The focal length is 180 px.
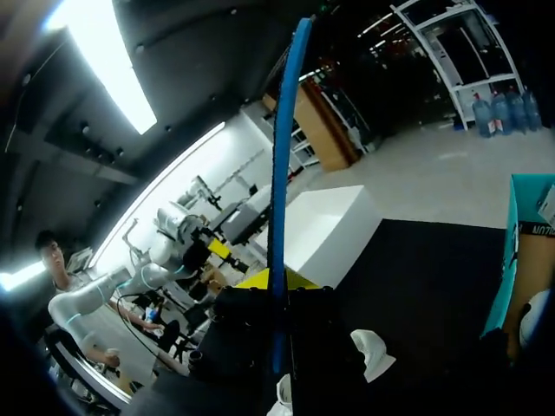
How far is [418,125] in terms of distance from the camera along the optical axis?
2.337 m

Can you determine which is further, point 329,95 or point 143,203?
point 143,203

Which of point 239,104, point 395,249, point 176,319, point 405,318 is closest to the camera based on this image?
point 405,318

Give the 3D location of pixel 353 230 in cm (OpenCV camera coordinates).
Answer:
(20.0, 7.1, 46.3)

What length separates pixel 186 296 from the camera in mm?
1795

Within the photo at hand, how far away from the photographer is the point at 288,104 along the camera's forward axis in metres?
0.074

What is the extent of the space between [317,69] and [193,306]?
13.189 feet

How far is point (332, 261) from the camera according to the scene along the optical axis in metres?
0.437

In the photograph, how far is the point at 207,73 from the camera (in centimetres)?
304.4

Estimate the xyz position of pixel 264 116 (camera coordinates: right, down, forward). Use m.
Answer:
(-0.433, -2.573, 4.932)

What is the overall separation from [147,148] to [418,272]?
5306mm

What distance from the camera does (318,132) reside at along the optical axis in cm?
325.0

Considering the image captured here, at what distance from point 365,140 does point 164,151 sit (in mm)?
4827

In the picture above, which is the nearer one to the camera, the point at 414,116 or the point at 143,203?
the point at 414,116

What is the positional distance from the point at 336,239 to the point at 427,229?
0.840ft

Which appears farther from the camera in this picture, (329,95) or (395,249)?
(329,95)

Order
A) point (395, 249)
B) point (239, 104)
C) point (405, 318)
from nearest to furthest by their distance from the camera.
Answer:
1. point (405, 318)
2. point (395, 249)
3. point (239, 104)

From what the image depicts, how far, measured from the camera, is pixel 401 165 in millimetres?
1988

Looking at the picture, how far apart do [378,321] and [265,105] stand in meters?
5.447

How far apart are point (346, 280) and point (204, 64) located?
162.57 inches

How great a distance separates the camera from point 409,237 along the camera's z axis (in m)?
0.392

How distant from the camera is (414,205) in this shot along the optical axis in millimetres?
1381

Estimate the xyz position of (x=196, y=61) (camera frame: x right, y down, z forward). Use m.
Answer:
(-1.570, -2.717, 2.444)
